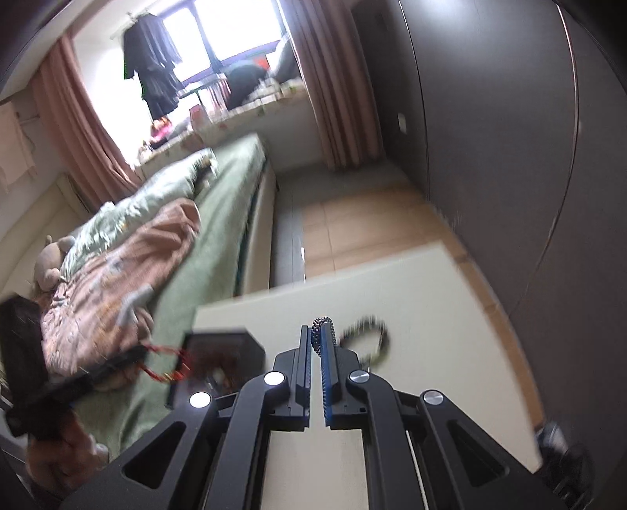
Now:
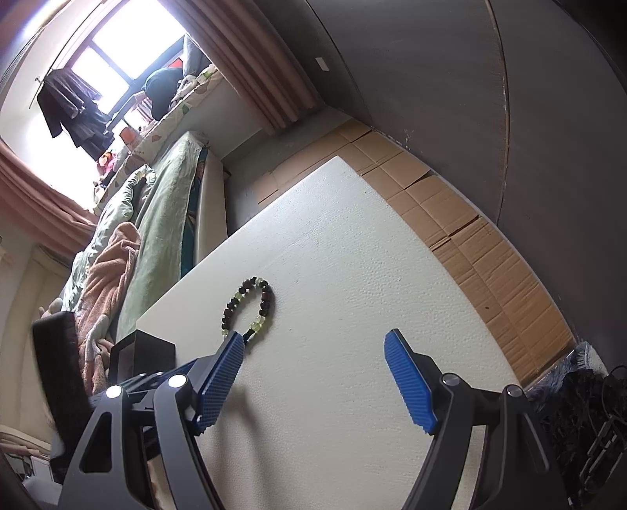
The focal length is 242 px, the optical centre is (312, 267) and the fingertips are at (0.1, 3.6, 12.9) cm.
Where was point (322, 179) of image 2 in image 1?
[428, 265]
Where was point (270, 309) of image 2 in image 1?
[384, 347]
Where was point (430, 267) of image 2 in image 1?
[496, 353]
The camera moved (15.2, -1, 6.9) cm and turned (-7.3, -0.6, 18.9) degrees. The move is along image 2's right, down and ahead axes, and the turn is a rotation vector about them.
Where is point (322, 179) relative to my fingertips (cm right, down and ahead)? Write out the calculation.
Match in image 1: (428, 265)
Lens distortion: too large to triangulate
Depth by eye ≈ 26.5 cm
Right of the camera ≈ 1.1 cm
Down from the camera ≈ -10.0 cm
From the fingertips = (right, down, depth) − fingertips = (1.1, -10.0, 26.5) − (0.1, 3.6, 12.9) = (1.0, -13.6, 13.6) cm
Between the fingers? no
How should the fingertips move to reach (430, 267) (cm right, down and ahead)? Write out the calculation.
Match in image 1: (496, 353)
Lens distortion: too large to triangulate
Depth by eye ≈ 15.6 cm
Right of the camera ≈ 8.3 cm
Down from the camera ≈ 0.0 cm
From the fingertips = (right, down, depth) − fingertips = (8.3, 0.0, 15.6) − (0.1, 3.6, 12.9) = (8.2, -3.6, 2.7) cm
Between the fingers? no
